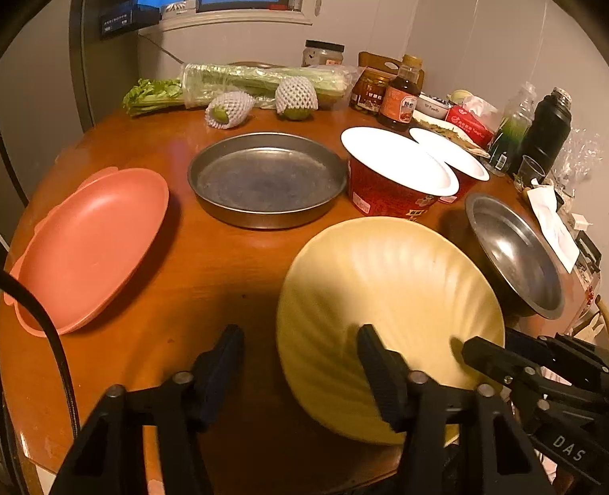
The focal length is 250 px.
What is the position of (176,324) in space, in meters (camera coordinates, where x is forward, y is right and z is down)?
(0.122, -0.074, 0.043)

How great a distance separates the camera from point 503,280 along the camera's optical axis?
13.0cm

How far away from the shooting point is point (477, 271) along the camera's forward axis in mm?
146

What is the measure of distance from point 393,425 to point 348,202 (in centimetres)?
18.4

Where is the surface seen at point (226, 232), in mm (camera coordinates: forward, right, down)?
(173, -57, -12)

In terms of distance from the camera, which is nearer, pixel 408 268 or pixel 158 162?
pixel 408 268

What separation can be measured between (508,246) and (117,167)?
0.47 m

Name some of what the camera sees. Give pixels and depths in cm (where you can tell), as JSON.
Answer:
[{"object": "flat steel pan", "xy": [264, 183], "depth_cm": 21.4}, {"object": "whole pink plate", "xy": [89, 246]}, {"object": "round wooden table", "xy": [208, 274], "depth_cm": 14.7}]

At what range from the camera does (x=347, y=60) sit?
3.682 ft

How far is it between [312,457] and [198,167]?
23.5 centimetres

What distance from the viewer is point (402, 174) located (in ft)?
0.68

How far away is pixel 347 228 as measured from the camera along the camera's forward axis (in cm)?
15.4

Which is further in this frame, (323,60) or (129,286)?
(323,60)

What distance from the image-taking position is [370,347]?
9.7cm

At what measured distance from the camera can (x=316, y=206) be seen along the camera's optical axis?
169 millimetres

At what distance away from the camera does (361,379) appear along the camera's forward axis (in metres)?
0.11

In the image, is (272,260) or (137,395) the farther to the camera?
(272,260)

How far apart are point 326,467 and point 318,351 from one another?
63mm
